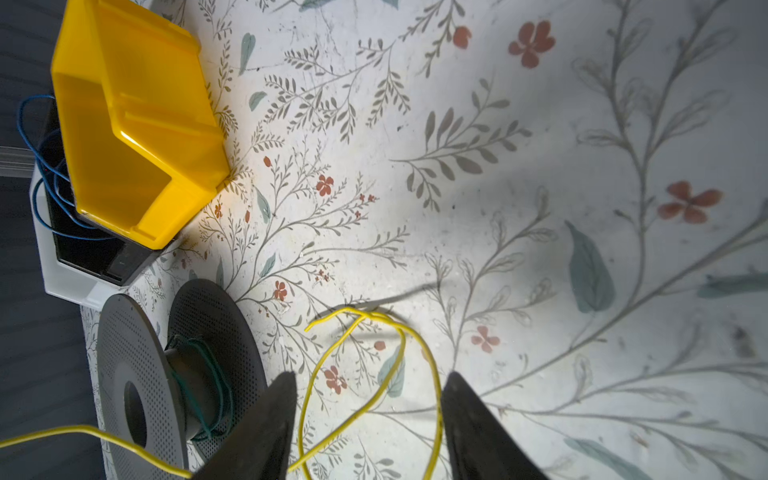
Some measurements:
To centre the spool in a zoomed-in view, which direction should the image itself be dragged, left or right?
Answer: Right.
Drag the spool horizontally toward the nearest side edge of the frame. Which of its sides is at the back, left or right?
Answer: Right.
